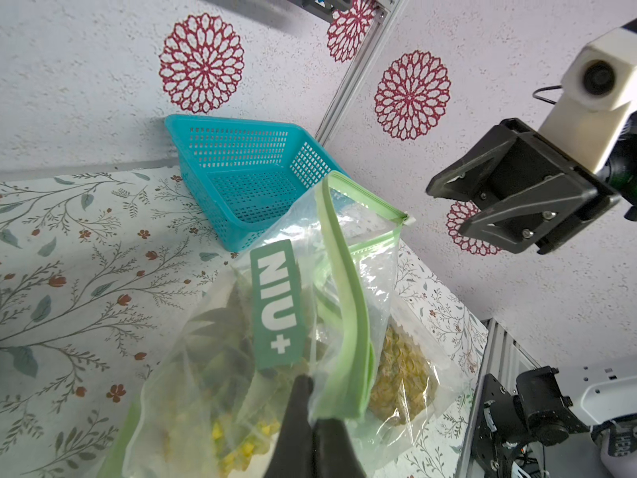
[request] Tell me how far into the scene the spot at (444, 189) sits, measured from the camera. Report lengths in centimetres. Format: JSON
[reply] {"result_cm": 22.1}
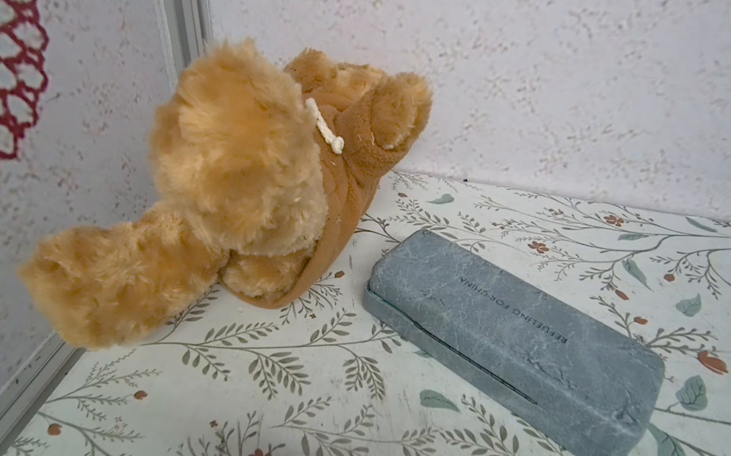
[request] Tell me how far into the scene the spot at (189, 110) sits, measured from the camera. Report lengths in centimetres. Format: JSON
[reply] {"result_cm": 13.0}
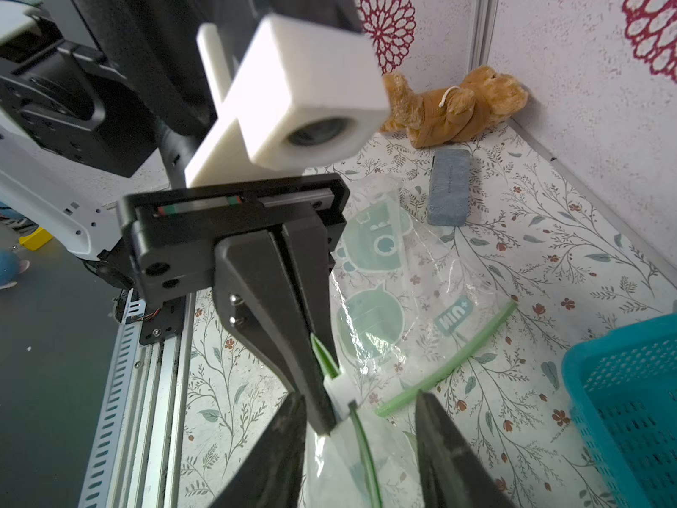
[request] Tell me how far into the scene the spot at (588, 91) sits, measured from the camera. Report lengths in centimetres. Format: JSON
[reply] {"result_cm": 43.8}
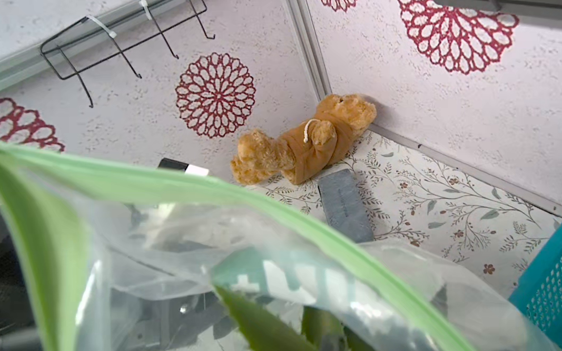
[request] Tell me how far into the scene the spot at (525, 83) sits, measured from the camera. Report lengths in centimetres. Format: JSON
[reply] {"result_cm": 45.4}
